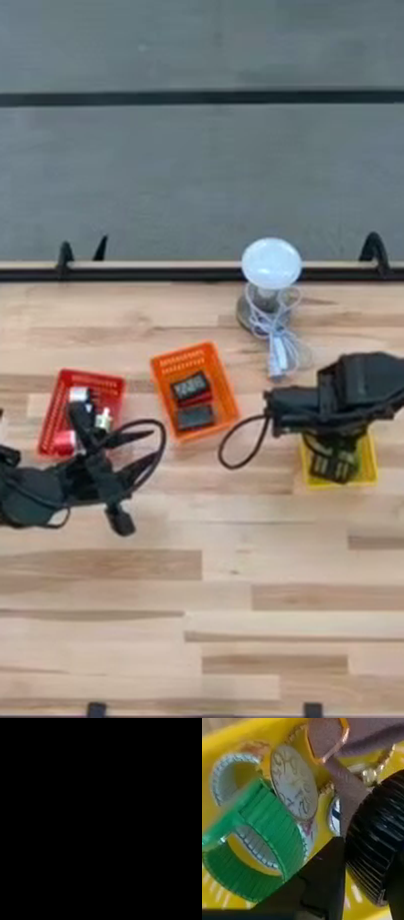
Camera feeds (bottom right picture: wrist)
Distance of the metal buckle @ [345, 725] from the lens?
(A) 2.8 inches
(B) 4.3 inches
Answer:
B
From the camera's point of view, is the point at [368, 822] or the point at [264, 810] farther away?
(A) the point at [264, 810]
(B) the point at [368, 822]
Answer:
A
How far away from the viewer does the point at [270, 834] sit?
(A) 2.3 inches
(B) 1.1 inches
(C) 4.9 inches
Answer:
C
What's the camera depth reading for the point at [308, 779]?
(A) 1.5 inches
(B) 0.7 inches
(C) 6.3 inches
(D) 3.1 inches
Answer:
C
